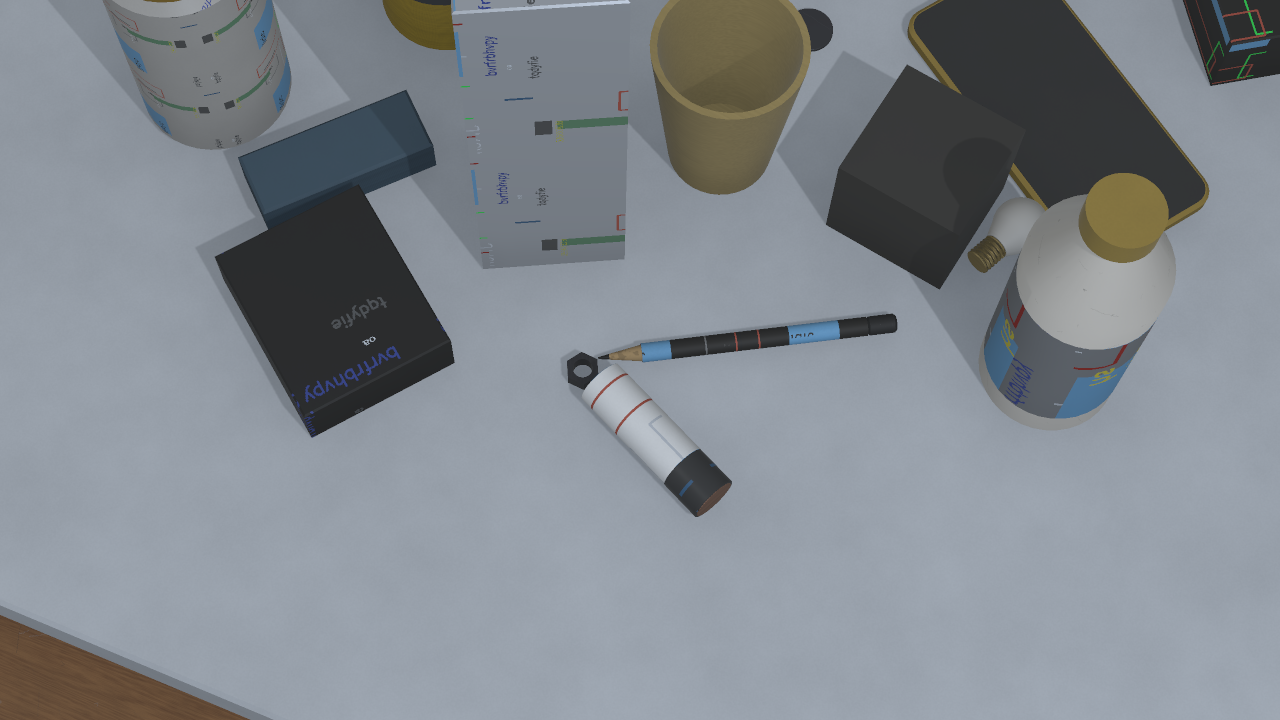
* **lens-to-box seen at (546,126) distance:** 0.853 m
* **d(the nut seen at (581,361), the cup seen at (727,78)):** 0.140 m
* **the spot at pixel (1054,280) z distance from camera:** 0.846 m
